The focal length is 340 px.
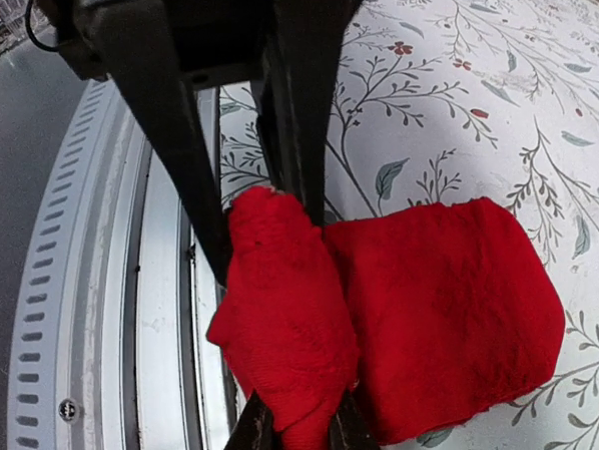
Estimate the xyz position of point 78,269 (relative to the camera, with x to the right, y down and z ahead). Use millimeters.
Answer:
(-115, 23, 152)

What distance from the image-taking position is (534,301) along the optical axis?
107mm

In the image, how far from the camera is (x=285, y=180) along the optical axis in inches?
4.10

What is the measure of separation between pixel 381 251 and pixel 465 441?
0.078 m

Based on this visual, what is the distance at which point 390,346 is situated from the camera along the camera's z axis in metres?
0.102

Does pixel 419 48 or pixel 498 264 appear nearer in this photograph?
pixel 498 264

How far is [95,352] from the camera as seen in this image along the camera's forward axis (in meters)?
0.128

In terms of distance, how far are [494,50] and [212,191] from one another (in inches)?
9.81

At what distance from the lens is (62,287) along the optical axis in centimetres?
14.7

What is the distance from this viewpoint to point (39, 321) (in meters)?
0.138

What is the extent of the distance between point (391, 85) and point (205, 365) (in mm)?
185

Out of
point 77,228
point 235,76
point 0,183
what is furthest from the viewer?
point 0,183

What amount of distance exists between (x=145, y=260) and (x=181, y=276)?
23 mm

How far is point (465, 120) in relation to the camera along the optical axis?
0.173 metres

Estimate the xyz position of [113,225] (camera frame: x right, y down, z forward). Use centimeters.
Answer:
(-9.9, 0.0, 16.4)

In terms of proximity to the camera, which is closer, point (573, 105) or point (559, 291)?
point (559, 291)

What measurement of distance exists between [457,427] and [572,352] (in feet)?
0.195

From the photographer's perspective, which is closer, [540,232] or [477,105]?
[540,232]

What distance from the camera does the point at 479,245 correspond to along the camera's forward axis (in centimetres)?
12.2

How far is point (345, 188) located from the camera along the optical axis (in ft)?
0.519

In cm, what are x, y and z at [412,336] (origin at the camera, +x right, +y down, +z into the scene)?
(3.7, 3.7, 10.4)

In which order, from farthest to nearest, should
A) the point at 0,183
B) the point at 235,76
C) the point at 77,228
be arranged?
the point at 0,183 > the point at 77,228 > the point at 235,76

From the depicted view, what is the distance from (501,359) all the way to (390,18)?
265 millimetres
